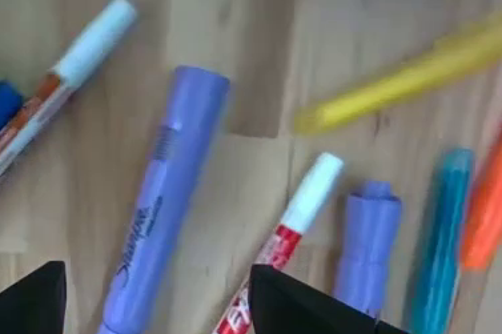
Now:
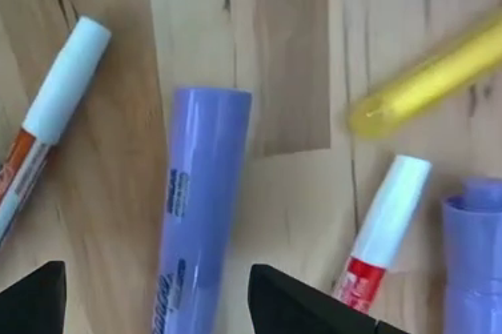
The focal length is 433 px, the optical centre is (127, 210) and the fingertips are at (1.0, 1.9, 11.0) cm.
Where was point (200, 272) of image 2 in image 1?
[171, 209]
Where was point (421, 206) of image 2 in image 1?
[332, 194]
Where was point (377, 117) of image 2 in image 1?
[314, 122]
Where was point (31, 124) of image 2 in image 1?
[60, 70]
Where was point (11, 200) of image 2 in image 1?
[32, 126]
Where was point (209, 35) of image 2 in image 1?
[208, 33]
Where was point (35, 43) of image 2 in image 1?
[75, 8]
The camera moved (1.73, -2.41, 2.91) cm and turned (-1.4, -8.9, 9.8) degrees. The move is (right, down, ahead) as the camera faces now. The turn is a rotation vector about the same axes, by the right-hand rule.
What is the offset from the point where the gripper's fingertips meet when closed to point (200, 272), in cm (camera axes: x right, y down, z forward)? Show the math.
In image 1: (171, 209)
Lens distortion: small
With the camera's turn undone = (171, 209) rotated by (1.4, 8.9, -9.8) degrees = (239, 185)
Shift in y = 185 - 272 = -87 px
Pixels from centre = 185 - 210 = -25 px
Depth = (focal length * move down - pixels from centre * move ahead) / shift = (433 * (-2.41) - (-25) * 2.91) / (-87) = (-1043.53 - (-72.75)) / (-87) = -970.78 / (-87) = 11.2 cm
Right of the camera = (x - centre x) * depth / focal length = (200 - 127) * 11.2 / 433 = 1.9 cm
Down from the camera = (y - centre y) * depth / focal length = (272 - 210) * 11.2 / 433 = 1.6 cm
Offset = (right, down, depth) - fingertips = (1.9, 1.6, 11.2) - (1.0, 1.9, 11.0) = (0.9, -0.3, 0.2) cm
If I closed now, would that point be between the fingertips? yes
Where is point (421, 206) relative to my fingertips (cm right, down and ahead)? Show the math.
In image 1: (332, 194)
Lens distortion: small
With the camera's turn undone = (332, 194) rotated by (1.4, 8.9, -9.8) degrees = (414, 137)
Shift in y = 137 - 206 = -69 px
Pixels from centre = 137 - 210 = -73 px
Depth = (focal length * move down - pixels from centre * move ahead) / shift = (433 * (-2.41) - (-73) * 2.91) / (-69) = (-1043.53 - (-212.43)) / (-69) = -831.1 / (-69) = 12.0 cm
Right of the camera: about 8.3 cm
Down from the camera: about -0.1 cm
Offset = (right, down, depth) - fingertips = (8.3, -0.1, 12.0) - (1.0, 1.9, 11.0) = (7.3, -2.0, 1.0) cm
If I closed now, would that point be between the fingertips? no
